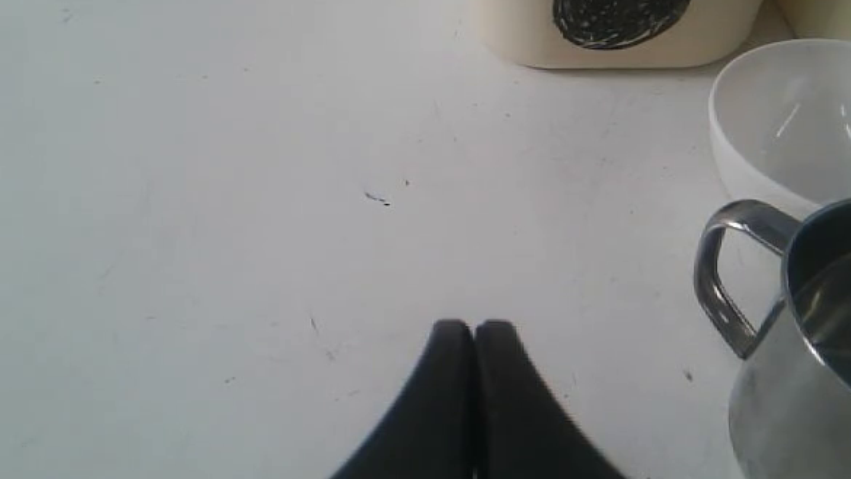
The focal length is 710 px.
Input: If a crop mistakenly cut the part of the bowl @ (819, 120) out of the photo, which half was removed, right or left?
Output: Right
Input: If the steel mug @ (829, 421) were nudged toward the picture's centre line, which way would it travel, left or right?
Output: Left
